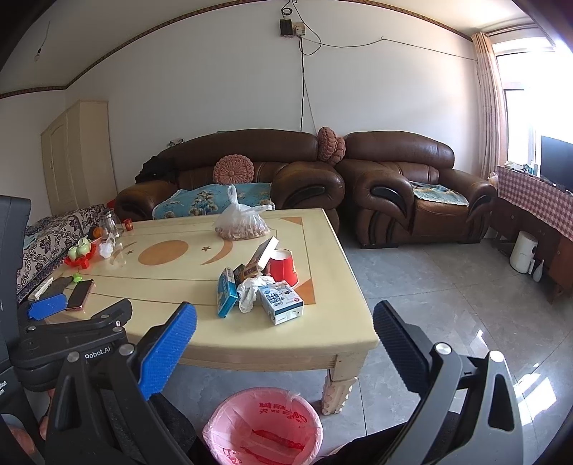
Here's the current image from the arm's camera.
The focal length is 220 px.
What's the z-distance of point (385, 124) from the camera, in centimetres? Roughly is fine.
Close to 191 centimetres.
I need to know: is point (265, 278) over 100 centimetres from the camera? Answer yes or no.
No
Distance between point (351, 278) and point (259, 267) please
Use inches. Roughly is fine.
Roughly 10 inches in a straight line.
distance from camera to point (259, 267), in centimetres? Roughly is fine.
About 45 centimetres.
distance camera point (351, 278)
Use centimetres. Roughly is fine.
54 centimetres, roughly.
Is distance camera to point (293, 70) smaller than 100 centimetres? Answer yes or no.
No
